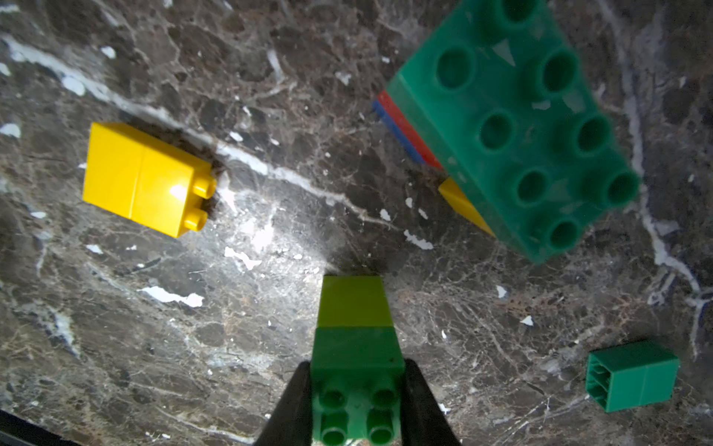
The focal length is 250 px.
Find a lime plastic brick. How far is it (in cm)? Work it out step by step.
Position in the image: (353, 303)
Edges: (320, 302), (387, 301)
Size in the image = √((387 − 320)² + (302 − 301)²) = 67 px
Actual size ≈ 3.1 cm
Distance from the camera = focal length × actual size / size in the image = 250 × 3.1 / 67 = 11.6 cm
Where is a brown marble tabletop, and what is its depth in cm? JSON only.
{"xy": [154, 348], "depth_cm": 14.6}
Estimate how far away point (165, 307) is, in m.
0.138
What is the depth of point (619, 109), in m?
0.114
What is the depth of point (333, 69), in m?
0.105
